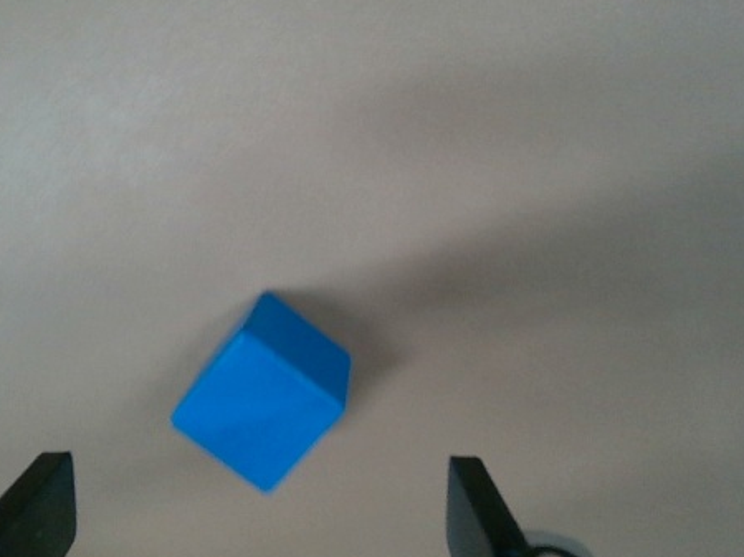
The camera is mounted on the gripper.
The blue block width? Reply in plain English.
It's about 4.8cm across.

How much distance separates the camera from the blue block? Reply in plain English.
About 23.3cm.

